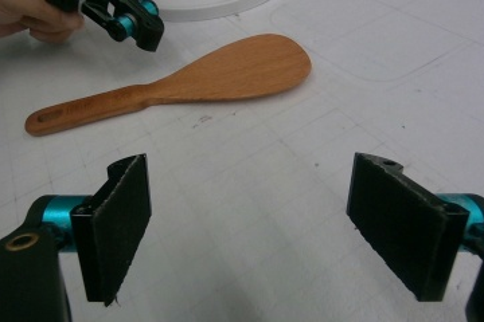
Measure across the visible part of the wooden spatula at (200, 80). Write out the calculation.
True span ≈ 22.0 cm
Edges: (26, 124), (305, 54)
Apparent span = √((305 − 26)² + (124 − 54)²) = 288 px
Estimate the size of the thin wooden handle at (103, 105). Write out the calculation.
True span ≈ 9.5 cm
Edges: (26, 126), (149, 94)
Apparent span = √((149 − 26)² + (126 − 94)²) = 127 px
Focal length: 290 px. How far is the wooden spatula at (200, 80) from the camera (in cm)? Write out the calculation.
Distance = focal length × true span ÷ apparent span = 290 × 22.0 ÷ 288 = 22.2 cm
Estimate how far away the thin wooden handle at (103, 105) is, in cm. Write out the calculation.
Distance = focal length × true span ÷ apparent span = 290 × 9.5 ÷ 127 = 21.7 cm
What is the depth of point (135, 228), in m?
0.087
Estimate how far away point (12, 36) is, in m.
0.328
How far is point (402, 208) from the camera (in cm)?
7.5
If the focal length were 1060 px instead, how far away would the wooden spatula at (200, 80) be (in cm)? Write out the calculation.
Distance = focal length × true span ÷ apparent span = 1060 × 22.0 ÷ 288 = 81.0 cm
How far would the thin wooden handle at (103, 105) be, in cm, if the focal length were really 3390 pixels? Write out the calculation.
Distance = focal length × true span ÷ apparent span = 3390 × 9.5 ÷ 127 = 253.6 cm
